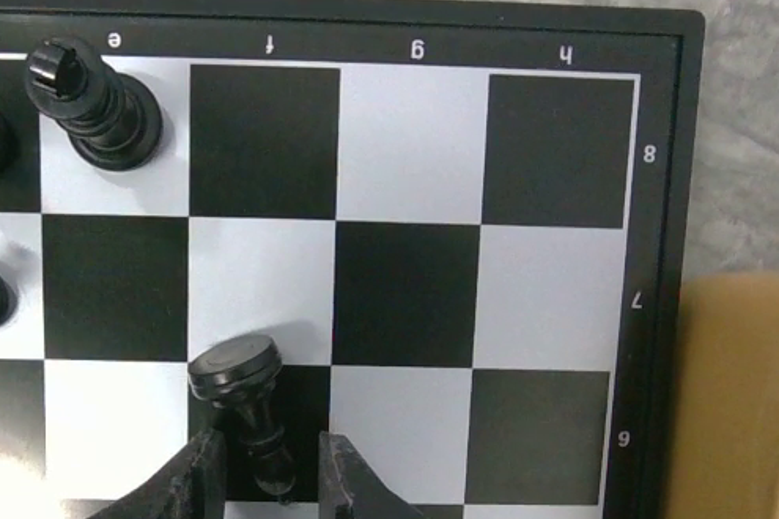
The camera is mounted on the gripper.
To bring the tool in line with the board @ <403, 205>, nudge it right.
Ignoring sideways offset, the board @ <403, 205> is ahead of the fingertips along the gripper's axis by 3.9 cm.
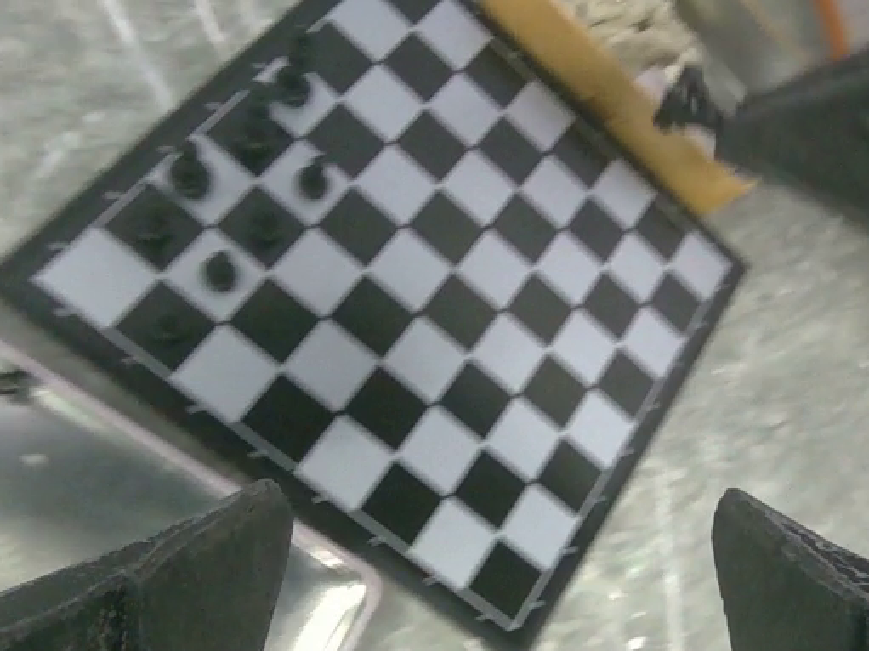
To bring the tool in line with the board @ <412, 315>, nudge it left.
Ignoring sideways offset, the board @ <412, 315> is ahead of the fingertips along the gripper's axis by 18.3 cm.
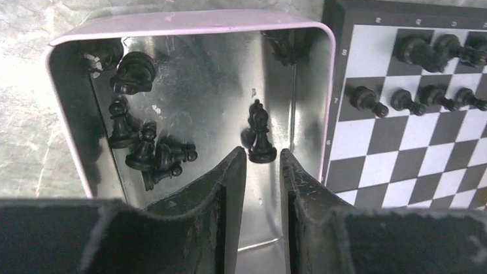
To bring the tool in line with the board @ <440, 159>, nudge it right.
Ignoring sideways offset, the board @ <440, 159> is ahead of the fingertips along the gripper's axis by 5.2 cm.
